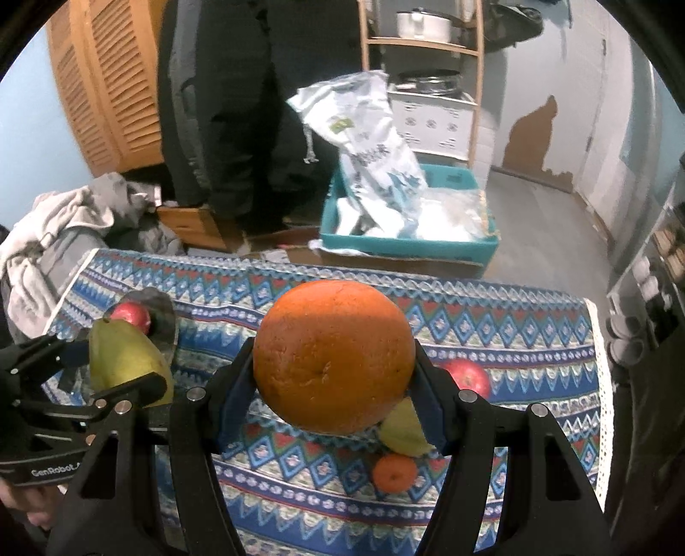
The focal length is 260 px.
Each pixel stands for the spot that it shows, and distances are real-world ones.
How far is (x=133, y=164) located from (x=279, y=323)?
3.431 feet

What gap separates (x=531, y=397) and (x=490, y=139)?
928 millimetres

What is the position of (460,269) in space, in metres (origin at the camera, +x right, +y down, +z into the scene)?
(0.258, -0.014, 0.484)

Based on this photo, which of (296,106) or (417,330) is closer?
(417,330)

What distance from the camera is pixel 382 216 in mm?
514

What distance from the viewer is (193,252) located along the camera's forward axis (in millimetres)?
1010

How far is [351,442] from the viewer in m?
0.256

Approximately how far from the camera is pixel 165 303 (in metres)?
0.358

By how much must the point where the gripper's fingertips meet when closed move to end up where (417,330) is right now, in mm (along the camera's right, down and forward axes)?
(112, 34, 202)

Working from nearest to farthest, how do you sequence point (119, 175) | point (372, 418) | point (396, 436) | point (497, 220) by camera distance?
point (372, 418) < point (396, 436) < point (119, 175) < point (497, 220)

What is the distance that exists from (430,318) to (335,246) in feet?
0.765

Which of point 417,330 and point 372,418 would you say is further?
point 417,330

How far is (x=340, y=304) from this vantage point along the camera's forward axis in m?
0.088

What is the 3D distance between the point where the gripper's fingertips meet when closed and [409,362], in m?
0.050

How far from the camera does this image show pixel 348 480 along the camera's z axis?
22.5cm

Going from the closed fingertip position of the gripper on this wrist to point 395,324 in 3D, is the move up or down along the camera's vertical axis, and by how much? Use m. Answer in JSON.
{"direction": "up", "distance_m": 0.020}

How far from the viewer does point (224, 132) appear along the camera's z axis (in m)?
0.449

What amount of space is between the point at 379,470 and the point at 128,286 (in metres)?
0.552

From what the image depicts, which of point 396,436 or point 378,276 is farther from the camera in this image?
point 378,276

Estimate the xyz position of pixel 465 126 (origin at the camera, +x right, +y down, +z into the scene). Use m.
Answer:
(0.330, -0.371, 0.514)

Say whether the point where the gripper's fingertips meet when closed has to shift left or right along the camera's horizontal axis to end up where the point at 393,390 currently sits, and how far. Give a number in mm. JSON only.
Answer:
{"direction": "right", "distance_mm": 20}

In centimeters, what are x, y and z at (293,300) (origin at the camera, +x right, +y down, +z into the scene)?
(-1.4, 0.9, 9.5)

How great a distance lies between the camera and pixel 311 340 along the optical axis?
83 mm

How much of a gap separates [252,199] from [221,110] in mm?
242

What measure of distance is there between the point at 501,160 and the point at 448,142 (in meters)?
1.017

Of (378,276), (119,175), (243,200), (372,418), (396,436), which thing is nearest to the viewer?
(372,418)

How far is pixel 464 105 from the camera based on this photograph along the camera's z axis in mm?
470
